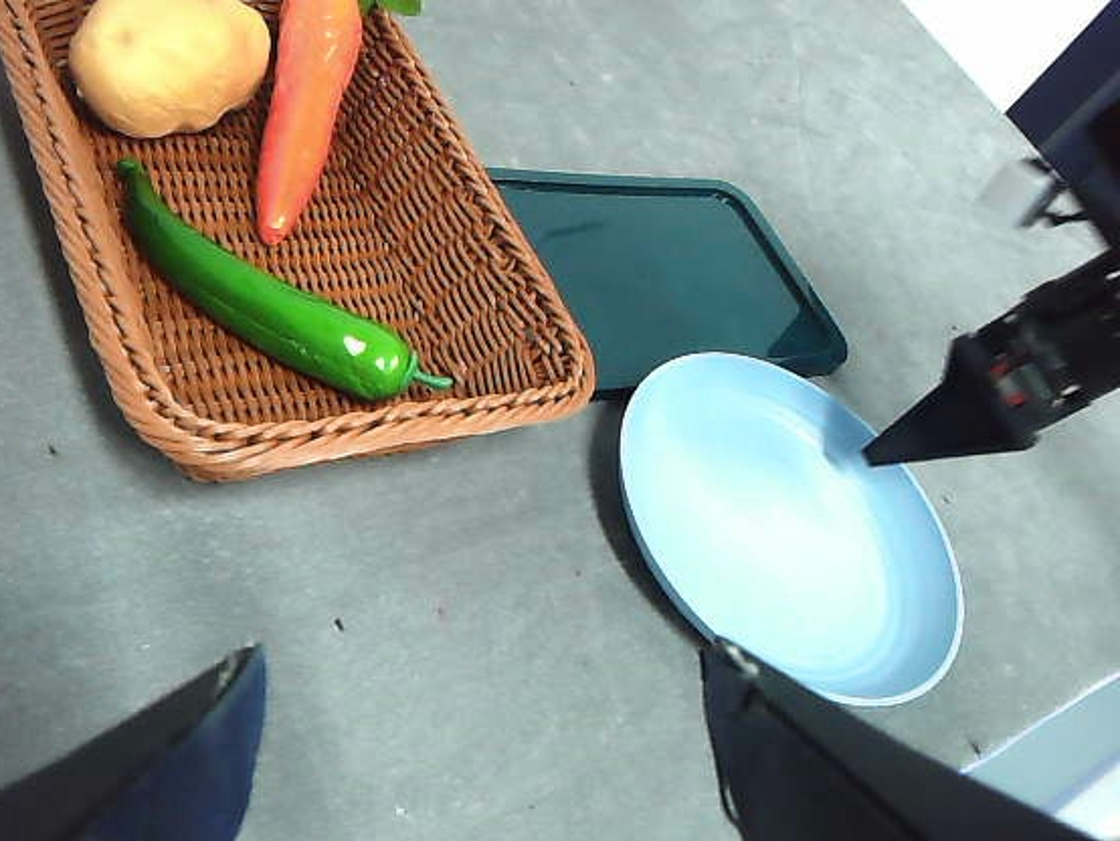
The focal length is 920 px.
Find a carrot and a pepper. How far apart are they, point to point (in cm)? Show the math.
Carrot: pixel (308, 112), depth ~ 41.7 cm
Pepper: pixel (261, 304), depth ~ 36.8 cm
Difference across the image ~ 9.7 cm
Depth difference = 41.7 - 36.8 = 4.9 cm
Total distance = sqrt(difference across the image**2 + depth difference**2) = sqrt(9.7**2 + 4.9**2) = 10.9 cm
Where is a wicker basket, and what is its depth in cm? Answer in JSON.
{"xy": [492, 354], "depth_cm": 40.6}
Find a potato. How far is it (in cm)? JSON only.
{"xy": [164, 61], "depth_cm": 38.5}
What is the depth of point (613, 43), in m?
0.68
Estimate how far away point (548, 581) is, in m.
0.40
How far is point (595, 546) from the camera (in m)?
0.42
